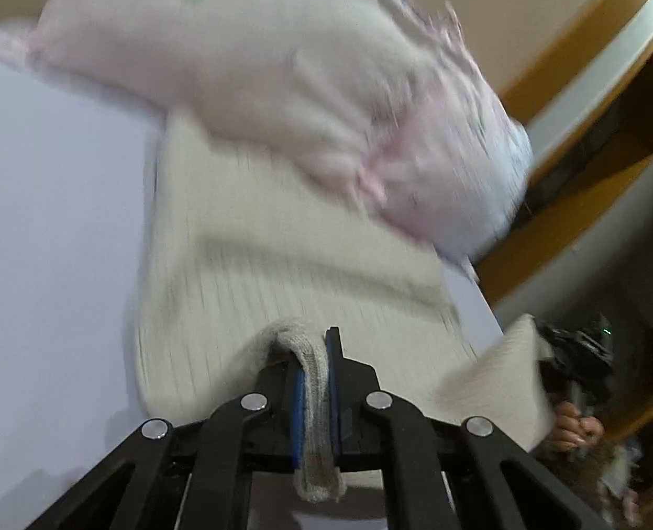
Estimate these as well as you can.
Q1. Straight-line distance, the surface at (267, 150) to the surface at (498, 116)? (in mm) Leave out the unit.
A1. 498

Q2. The surface at (498, 116) and the surface at (68, 347): which of them is farther from the lens?
A2. surface at (498, 116)

Q3. Give me the depth of the surface at (106, 142). (in mm) Leave out the unit.
A3. 218

Q4. Looking at this photo, is the surface at (267, 150) farther from the camera than the surface at (148, 198)?
A4. yes

Q5. What distance is there between the surface at (106, 142) and the surface at (148, 198)? (in mm) Leave out the unit.
A5. 74

